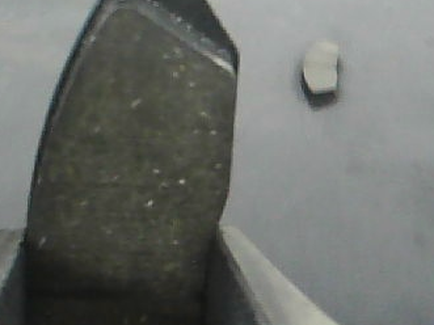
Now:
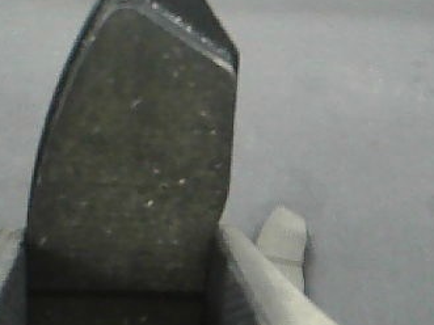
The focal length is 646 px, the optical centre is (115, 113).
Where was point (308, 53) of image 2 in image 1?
out of view
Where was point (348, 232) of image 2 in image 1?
[366, 56]
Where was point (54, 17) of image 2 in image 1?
out of view
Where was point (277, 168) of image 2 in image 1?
[316, 24]
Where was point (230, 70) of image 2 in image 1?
on the gripper
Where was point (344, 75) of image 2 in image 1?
out of view
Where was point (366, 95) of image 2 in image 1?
out of view
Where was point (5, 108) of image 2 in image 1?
out of view
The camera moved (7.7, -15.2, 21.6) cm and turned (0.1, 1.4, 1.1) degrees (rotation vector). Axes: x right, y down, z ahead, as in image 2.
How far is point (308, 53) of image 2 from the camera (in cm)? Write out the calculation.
Match in image 1: out of view, so can't triangulate
Depth ≈ 69.2 cm
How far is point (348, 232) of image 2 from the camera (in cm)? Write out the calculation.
Match in image 1: (366, 56)
Lens distortion: small
Without the rotation = (366, 56) rotated by (-0.1, -1.4, -1.1) degrees = (347, 53)
Shift in y = 53 - 232 = -179 px
Pixels from centre = 53 - 113 = -60 px
Depth = (focal length · move down - pixels from centre · move ahead) / shift = (646 · (-15.2) - (-60) · 21.6) / (-179) = (-9819.2 - (-1296)) / (-179) = -8523.2 / (-179) = 47.6 cm
